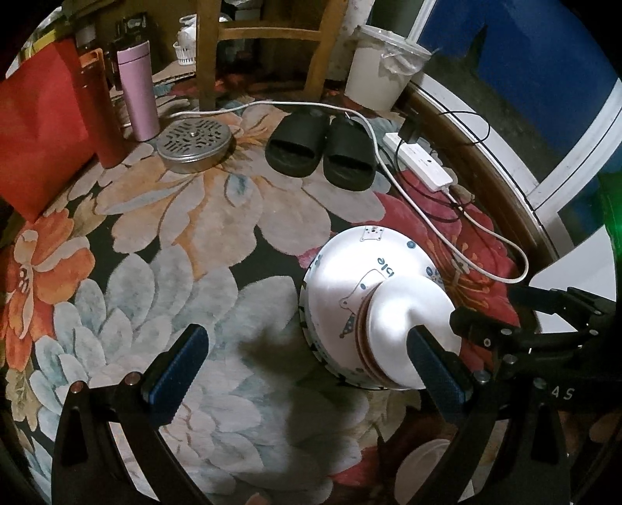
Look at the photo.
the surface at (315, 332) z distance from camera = 223 millimeters
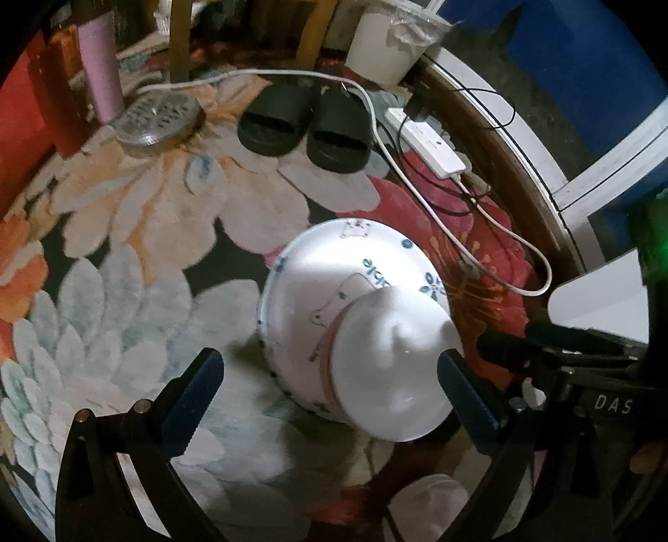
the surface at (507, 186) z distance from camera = 456 millimeters
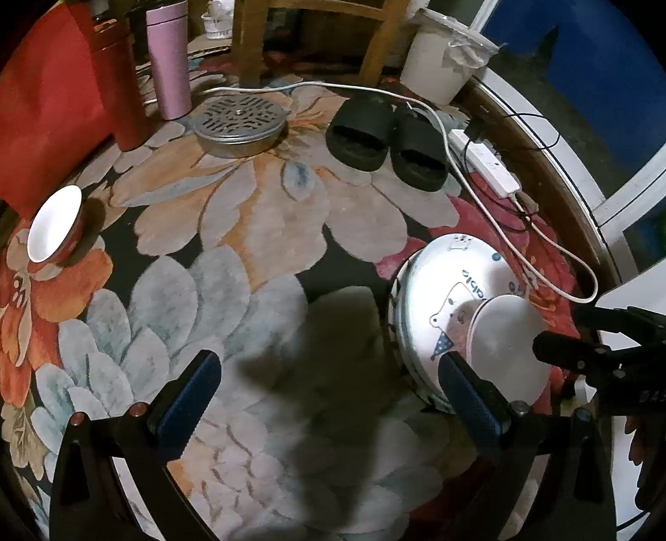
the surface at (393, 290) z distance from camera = 249 millimeters
